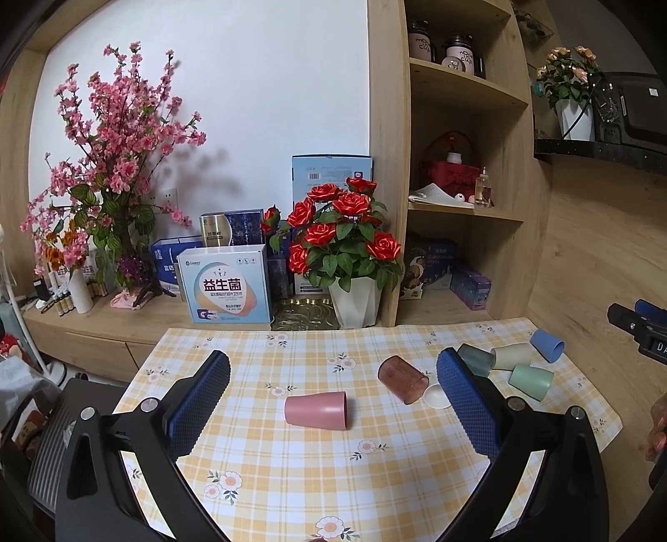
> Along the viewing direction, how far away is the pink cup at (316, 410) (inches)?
15.3 in
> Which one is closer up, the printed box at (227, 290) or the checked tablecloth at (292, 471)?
the checked tablecloth
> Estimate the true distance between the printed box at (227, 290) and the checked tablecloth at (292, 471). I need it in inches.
21.5 in
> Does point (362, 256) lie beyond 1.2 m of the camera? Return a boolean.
false
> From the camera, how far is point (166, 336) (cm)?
63.7 cm
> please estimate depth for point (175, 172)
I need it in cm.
83.0 cm
